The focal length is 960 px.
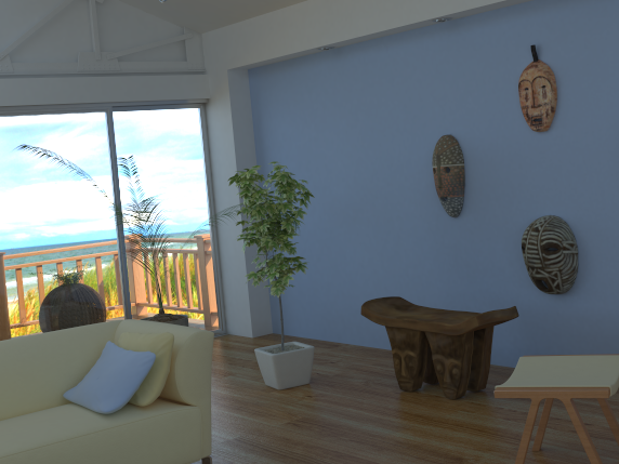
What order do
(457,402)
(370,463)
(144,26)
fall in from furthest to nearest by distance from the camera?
(144,26) > (457,402) > (370,463)

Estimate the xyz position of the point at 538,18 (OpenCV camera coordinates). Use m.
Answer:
(1.33, -1.24, 5.44)

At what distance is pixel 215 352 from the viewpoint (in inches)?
295

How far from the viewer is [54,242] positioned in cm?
734

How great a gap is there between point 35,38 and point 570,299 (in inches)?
173

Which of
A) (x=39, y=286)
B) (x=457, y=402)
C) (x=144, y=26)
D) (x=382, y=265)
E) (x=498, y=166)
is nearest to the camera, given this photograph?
(x=457, y=402)

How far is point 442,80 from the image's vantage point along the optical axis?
20.1ft

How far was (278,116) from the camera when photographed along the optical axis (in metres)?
7.64

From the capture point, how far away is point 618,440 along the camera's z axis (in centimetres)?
418

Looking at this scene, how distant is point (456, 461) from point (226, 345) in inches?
144

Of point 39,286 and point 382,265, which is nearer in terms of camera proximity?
point 382,265

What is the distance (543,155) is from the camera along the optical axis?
18.2 feet

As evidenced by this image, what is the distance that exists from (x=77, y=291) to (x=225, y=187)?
1460 mm

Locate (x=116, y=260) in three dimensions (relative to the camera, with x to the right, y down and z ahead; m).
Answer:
(-1.51, 0.21, 7.64)

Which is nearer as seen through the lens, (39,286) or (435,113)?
(435,113)

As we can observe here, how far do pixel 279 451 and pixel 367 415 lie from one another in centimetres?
66

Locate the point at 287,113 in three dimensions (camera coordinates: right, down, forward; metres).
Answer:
(-0.17, -0.94, 7.54)

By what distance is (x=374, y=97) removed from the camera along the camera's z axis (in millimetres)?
6680

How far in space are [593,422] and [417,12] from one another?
273 centimetres

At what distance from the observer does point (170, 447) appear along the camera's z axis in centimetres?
439

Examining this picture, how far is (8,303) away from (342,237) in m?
2.48

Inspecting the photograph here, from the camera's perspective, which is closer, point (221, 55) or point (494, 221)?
point (494, 221)

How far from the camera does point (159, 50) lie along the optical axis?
25.9 ft
